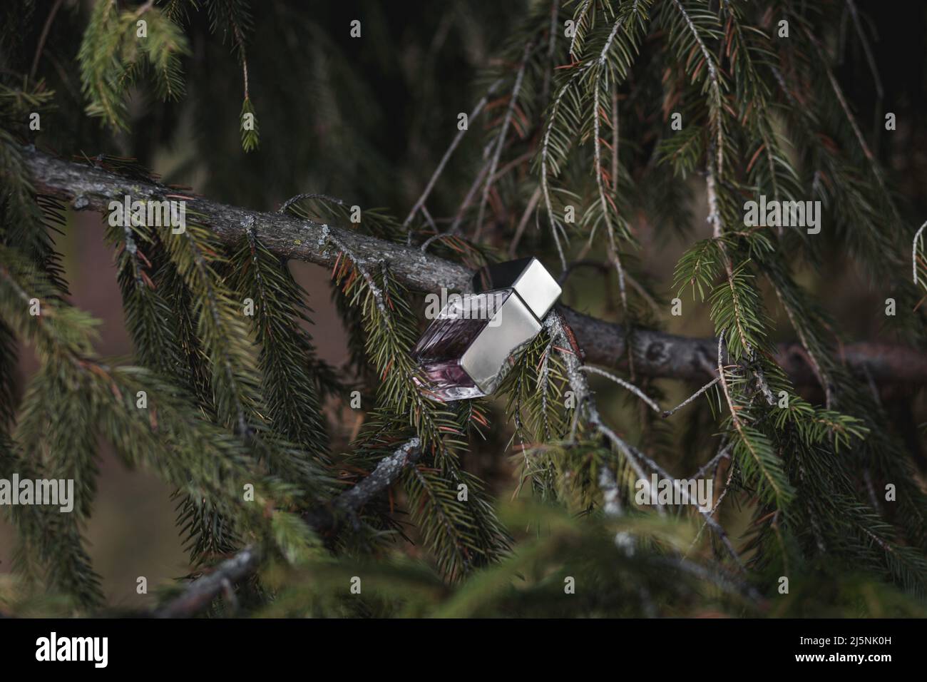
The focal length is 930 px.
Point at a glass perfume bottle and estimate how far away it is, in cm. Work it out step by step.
Location: (485, 330)
Edge pixels: (427, 392), (543, 265)
Size in the image = √((543 − 427)² + (392 − 265)²) = 172 px
Real size ≈ 9.4 cm
Depth = focal length × real size / size in the image = 930 × 9.4 / 172 = 50.8 cm
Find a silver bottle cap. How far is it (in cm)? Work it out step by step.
Location: (521, 283)
Edge pixels: (478, 270), (559, 295)
Size in the image = √((559 − 478)² + (295 − 270)²) = 85 px
Real size ≈ 4.8 cm
Depth = focal length × real size / size in the image = 930 × 4.8 / 85 = 52.5 cm
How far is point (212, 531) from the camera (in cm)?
49.4
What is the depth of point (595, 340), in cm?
66.8
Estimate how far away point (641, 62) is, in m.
0.712
